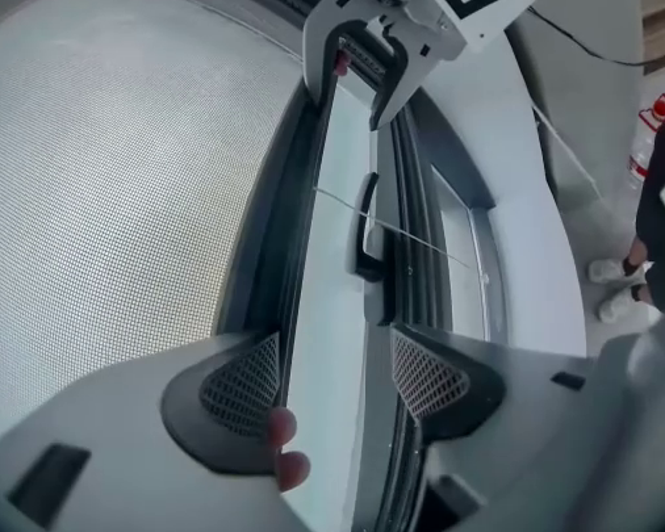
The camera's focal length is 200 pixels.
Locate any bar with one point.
[297, 230]
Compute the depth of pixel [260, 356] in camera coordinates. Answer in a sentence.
I'd estimate 7.9 centimetres.
